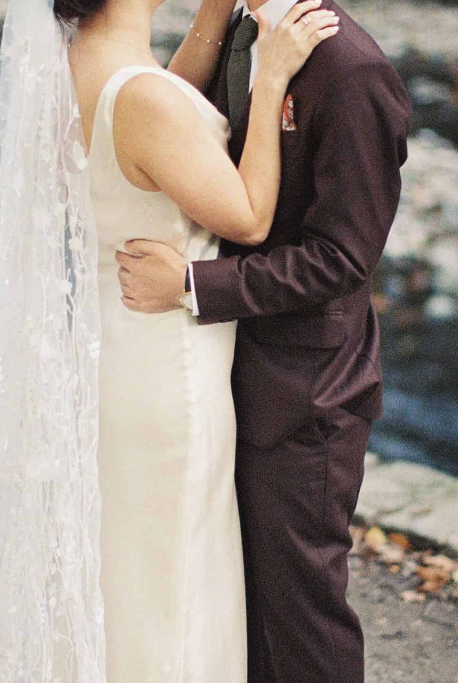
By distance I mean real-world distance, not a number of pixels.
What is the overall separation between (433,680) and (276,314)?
1480 millimetres

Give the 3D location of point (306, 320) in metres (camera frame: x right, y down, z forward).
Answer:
(0.16, -0.04, 2.52)

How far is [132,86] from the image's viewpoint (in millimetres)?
2334

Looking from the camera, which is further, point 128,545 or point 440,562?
point 440,562

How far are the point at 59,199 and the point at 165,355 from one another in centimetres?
37

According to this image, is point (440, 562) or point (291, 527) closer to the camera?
point (291, 527)

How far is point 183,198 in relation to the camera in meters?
2.35

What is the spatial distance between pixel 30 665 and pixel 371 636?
4.93 ft

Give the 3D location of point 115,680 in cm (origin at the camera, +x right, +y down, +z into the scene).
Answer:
(-23, 70, 256)

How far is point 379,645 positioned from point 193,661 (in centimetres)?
128

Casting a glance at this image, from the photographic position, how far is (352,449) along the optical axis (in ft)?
8.55

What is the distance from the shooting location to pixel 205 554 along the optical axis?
8.39 feet

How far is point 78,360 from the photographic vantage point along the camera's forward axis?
2.50 metres

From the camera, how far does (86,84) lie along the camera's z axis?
243cm

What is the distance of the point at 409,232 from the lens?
24.6 ft

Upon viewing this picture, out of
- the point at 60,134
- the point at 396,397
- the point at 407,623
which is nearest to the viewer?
the point at 60,134

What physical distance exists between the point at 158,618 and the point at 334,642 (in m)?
0.39

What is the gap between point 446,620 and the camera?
149 inches

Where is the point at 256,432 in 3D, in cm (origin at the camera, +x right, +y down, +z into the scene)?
(6, 19, 256)

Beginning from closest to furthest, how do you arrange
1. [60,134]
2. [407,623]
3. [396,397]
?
[60,134]
[407,623]
[396,397]

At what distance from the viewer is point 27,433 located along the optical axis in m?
2.52

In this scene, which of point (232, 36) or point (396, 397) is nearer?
point (232, 36)

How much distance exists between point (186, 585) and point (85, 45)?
3.62 feet
